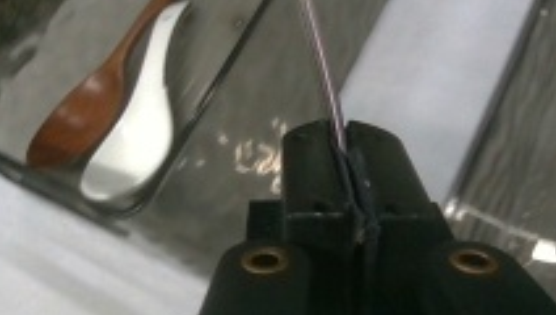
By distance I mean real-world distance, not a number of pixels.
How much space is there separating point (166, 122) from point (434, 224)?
20.9cm

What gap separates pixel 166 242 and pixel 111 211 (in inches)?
1.10

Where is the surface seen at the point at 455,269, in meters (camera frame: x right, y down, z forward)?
(0.022, 0.014, 0.070)

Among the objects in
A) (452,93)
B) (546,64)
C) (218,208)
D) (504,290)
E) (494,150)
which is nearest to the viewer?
(504,290)

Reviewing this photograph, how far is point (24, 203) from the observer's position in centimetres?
29.8

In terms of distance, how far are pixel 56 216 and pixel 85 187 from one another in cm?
4.4

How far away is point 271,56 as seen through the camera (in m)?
0.204

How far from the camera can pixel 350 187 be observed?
0.283 ft

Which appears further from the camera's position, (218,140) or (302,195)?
(218,140)

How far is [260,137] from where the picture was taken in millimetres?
214

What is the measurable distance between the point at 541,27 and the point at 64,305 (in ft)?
0.727

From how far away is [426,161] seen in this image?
0.228 m

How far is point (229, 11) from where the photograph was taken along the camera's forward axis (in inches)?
12.34

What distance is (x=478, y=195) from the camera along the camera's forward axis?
15.0 cm

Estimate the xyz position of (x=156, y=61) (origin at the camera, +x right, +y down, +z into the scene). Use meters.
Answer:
(-0.062, -0.049, 0.291)

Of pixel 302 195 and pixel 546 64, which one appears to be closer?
pixel 302 195

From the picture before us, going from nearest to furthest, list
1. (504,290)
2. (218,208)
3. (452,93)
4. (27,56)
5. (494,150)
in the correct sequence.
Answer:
(504,290)
(494,150)
(218,208)
(452,93)
(27,56)

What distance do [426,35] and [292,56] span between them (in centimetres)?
7.7

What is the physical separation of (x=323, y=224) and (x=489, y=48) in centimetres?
19.4

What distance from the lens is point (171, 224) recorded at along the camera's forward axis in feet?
0.610

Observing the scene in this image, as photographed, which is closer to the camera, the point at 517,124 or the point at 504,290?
the point at 504,290

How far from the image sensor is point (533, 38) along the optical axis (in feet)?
0.505

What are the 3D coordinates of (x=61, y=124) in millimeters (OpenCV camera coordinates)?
(-109, -17, 287)
